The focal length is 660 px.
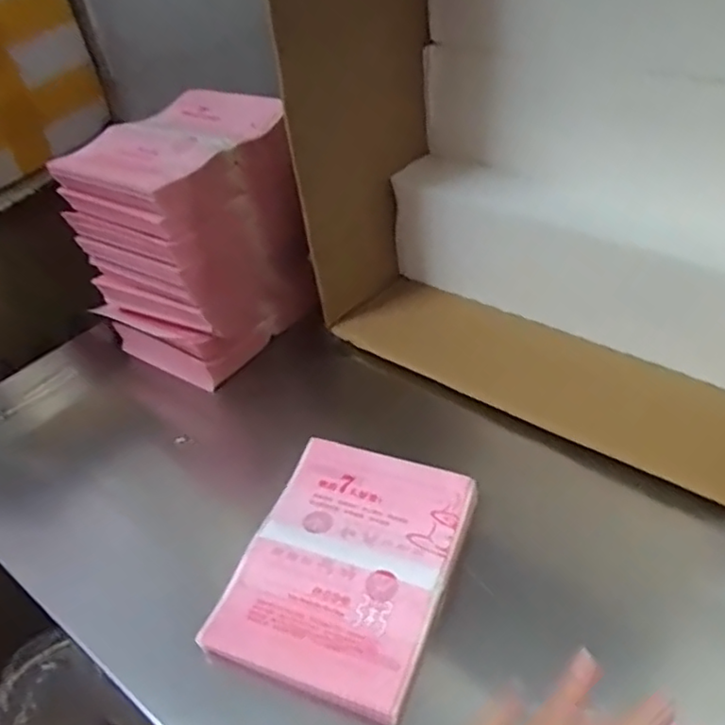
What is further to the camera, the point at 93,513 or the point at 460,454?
the point at 93,513

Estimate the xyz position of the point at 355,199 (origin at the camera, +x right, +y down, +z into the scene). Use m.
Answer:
(-0.006, -0.142, 0.577)

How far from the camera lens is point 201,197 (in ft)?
1.590

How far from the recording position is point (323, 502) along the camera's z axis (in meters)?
0.458

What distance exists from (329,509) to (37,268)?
1.493 ft

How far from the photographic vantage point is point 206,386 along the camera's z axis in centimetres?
58.1

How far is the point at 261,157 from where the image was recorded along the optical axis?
1.767ft

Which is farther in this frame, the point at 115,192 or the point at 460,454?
the point at 460,454

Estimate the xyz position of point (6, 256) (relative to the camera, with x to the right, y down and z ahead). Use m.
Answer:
(-0.379, -0.113, 0.703)

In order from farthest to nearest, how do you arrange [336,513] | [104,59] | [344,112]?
[104,59] > [344,112] > [336,513]

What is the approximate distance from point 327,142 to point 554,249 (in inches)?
9.32

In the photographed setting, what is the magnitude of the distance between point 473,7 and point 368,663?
19.78 inches

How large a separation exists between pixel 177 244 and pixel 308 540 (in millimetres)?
235

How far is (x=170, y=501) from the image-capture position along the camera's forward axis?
2.895ft

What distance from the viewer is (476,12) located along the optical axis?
1.796 feet

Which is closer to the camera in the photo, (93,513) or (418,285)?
(418,285)

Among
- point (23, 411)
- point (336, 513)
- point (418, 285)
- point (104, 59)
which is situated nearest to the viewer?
point (336, 513)

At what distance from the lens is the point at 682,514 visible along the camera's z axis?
0.472 metres

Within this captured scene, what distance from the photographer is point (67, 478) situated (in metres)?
0.829

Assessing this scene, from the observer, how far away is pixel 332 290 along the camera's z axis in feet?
1.989

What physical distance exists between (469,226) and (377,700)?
41.7 centimetres

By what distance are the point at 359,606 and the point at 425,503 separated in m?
0.084

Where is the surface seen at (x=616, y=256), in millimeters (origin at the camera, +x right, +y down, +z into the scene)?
(234, -98, 608)
